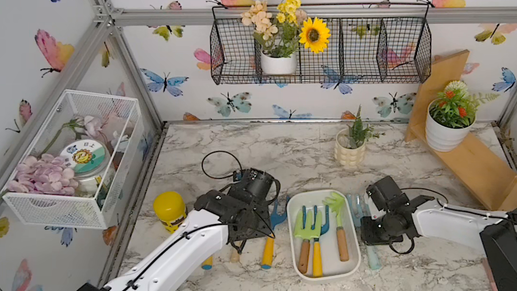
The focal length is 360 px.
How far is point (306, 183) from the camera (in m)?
1.08
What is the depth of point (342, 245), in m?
0.93
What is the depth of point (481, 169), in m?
1.02
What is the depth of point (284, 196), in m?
1.05
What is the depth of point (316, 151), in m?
1.16
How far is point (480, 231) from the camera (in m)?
0.54
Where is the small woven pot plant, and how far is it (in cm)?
(350, 143), 104.4 cm
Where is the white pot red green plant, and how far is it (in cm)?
(448, 121), 96.7 cm
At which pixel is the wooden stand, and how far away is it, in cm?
(480, 166), 103.3 cm
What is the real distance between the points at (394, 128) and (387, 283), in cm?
53.5
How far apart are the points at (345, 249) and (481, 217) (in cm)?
42.4
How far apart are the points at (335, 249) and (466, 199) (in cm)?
41.2
